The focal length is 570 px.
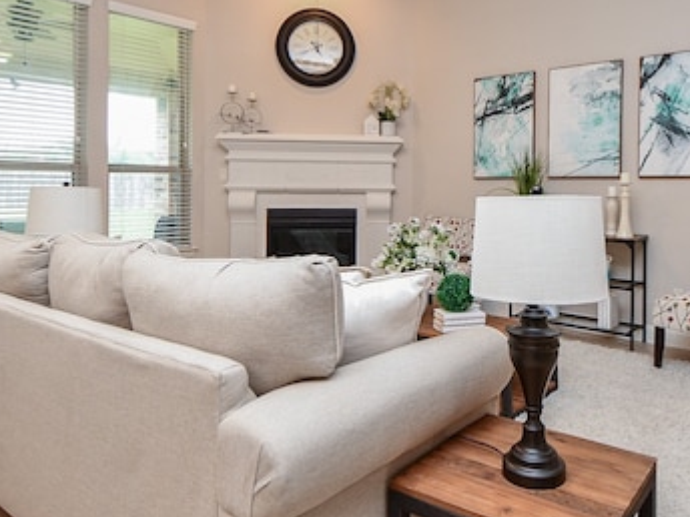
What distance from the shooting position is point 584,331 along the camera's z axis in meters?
4.16

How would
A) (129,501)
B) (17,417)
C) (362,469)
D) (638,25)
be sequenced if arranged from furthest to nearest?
(638,25), (17,417), (129,501), (362,469)

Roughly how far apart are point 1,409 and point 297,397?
1.23 meters

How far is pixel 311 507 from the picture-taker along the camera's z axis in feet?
3.87

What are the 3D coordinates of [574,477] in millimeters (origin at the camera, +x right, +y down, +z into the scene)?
(523, 495, 1277)

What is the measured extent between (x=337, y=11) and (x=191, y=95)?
1505mm

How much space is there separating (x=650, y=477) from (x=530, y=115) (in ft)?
11.7

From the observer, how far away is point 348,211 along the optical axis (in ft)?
17.2

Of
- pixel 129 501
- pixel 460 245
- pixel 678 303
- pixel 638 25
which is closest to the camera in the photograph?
pixel 129 501

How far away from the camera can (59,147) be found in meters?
4.62

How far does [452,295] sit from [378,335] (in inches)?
45.6

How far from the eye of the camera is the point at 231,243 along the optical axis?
17.4ft

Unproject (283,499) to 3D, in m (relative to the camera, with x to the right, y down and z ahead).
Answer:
(-0.10, 0.42, 1.10)

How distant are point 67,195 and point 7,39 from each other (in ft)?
5.55

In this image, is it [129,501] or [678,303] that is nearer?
[129,501]

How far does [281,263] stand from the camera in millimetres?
1342

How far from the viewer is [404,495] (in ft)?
4.34

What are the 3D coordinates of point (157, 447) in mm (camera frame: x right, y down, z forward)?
(-384, 396, 1370)

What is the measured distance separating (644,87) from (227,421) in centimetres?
372

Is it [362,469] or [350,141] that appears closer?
[362,469]

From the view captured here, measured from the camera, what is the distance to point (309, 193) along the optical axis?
17.1ft

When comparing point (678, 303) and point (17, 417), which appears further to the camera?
point (678, 303)

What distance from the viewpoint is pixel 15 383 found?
192 centimetres
